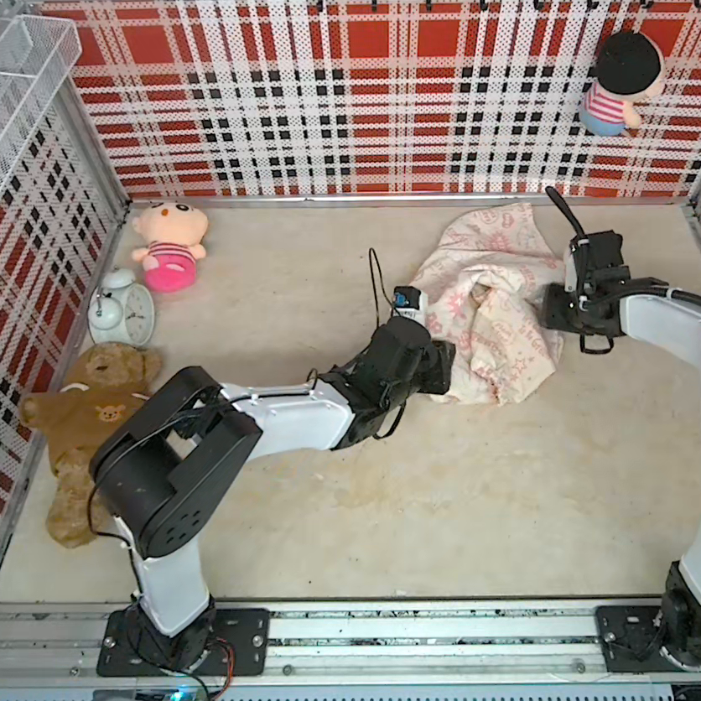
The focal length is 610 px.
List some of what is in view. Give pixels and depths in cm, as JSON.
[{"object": "white alarm clock", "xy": [122, 308], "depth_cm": 94.5}, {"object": "pink pig plush doll", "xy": [175, 232], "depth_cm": 111.1}, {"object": "aluminium front rail", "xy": [344, 675], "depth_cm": 74.1}]
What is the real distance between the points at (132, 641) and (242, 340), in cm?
43.3
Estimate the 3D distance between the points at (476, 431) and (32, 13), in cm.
92.7
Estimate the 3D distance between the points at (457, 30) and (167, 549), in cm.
84.7
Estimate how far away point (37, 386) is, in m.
0.988
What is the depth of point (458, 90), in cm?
109.9
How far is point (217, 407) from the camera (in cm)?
53.0
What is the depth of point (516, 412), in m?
0.946
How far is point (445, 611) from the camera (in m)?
0.781
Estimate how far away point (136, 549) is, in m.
0.489
